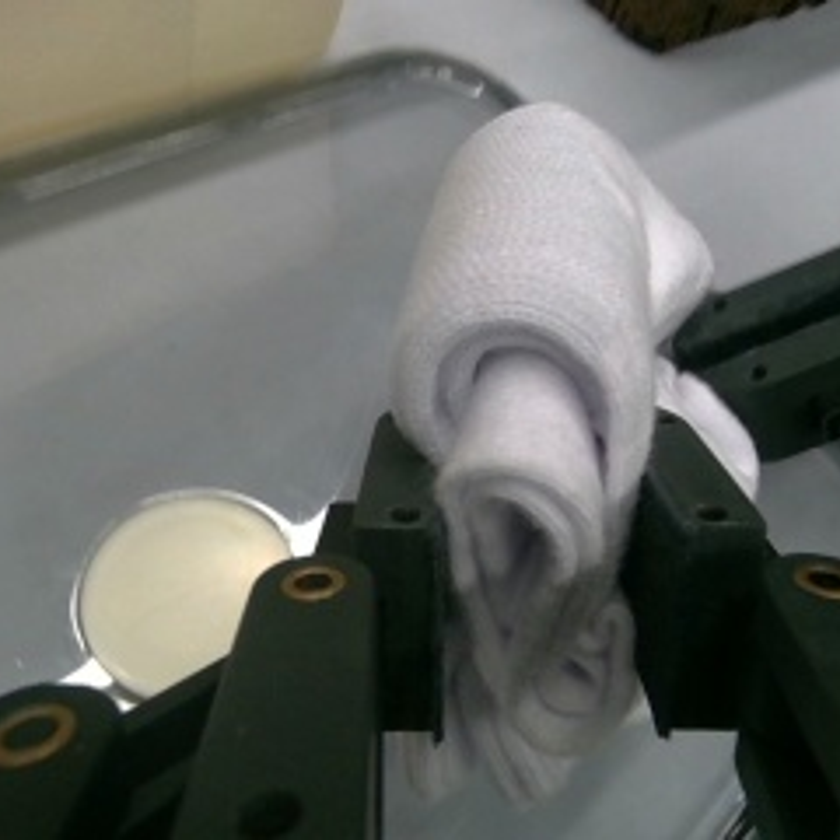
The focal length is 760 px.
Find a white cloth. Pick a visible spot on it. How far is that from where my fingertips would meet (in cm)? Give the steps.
Where the fingertips would meet: at (514, 470), depth ~ 11.4 cm
White cloth: at (565, 260), depth ~ 8.4 cm
Forward = object depth - fingertip depth = 8.4 - 11.4 = -3.0 cm
Right of the fingertips ~ 0.3 cm
Down from the fingertips ~ -2.5 cm
Straight-line distance = sqrt(forward**2 + right**2 + down**2) = sqrt((-3.0)**2 + 0.3**2 + (-2.5)**2) = 3.9 cm
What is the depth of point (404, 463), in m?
0.09
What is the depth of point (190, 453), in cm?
14.4
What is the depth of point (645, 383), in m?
0.09
